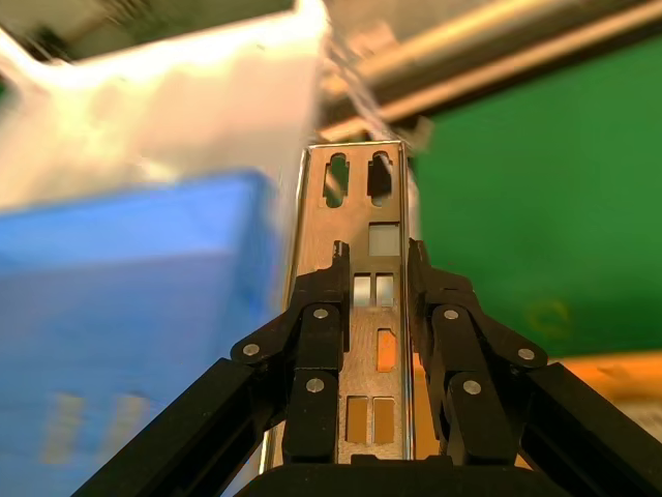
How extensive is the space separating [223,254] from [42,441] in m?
0.20

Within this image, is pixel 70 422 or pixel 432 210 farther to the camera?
pixel 432 210

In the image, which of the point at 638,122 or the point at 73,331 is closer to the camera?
the point at 73,331

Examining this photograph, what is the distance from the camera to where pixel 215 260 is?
40.2 centimetres

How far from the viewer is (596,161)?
23.16 inches

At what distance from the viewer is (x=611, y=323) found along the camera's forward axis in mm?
461

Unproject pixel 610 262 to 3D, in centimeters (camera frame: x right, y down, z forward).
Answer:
(32.4, 1.6, 50.0)

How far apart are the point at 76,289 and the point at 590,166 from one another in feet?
2.06

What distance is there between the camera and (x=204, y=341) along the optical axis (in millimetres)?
353

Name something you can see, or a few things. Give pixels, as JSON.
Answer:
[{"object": "plate", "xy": [370, 310]}]

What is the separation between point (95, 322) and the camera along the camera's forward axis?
406 millimetres

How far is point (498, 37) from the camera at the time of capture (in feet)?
2.86

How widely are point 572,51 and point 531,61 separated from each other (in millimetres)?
71

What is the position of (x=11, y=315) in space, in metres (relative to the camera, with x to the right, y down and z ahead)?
(-0.307, 0.065, 0.449)

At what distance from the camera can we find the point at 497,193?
64.3 centimetres

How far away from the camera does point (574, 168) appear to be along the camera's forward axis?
0.60 meters

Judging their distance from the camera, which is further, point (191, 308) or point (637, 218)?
point (637, 218)

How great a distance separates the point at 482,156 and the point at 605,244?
9.80 inches
